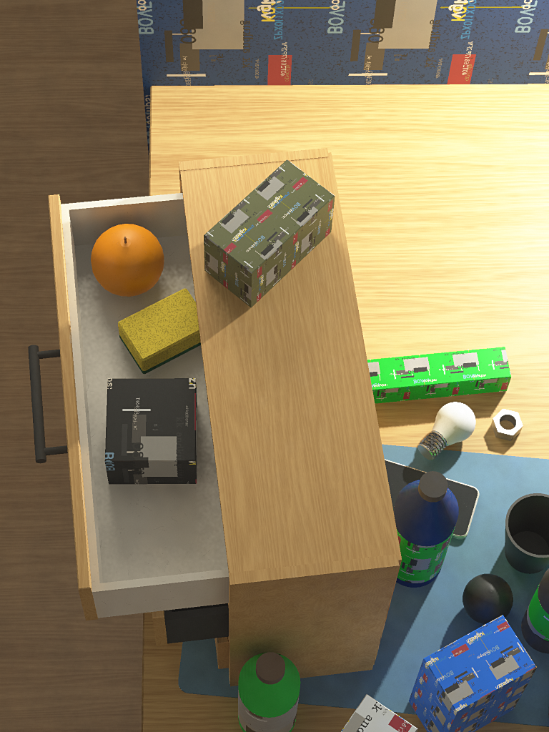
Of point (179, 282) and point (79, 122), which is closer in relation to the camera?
point (179, 282)

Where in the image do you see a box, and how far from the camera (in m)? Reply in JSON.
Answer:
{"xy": [268, 233], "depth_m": 1.633}

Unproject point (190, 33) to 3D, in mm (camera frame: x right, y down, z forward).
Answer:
(-109, -432, 2120)

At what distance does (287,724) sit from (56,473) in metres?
1.273

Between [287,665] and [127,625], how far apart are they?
1167mm

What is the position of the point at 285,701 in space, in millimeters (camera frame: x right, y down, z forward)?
(11, 347, 1689)

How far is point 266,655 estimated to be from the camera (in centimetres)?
166.2

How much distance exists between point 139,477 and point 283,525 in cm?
19.0

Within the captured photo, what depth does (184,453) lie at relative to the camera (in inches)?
64.86

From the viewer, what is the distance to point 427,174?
7.092 ft

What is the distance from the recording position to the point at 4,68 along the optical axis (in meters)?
3.362

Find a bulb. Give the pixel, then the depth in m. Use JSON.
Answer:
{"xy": [448, 429], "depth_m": 1.943}

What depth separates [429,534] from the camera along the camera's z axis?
1752mm

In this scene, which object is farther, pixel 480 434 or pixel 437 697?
pixel 480 434

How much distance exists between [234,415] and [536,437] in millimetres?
517

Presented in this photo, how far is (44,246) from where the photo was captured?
316.8cm

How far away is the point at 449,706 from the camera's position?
1.678 meters

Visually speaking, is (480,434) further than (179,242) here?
Yes

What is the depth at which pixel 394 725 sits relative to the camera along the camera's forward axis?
5.324 ft
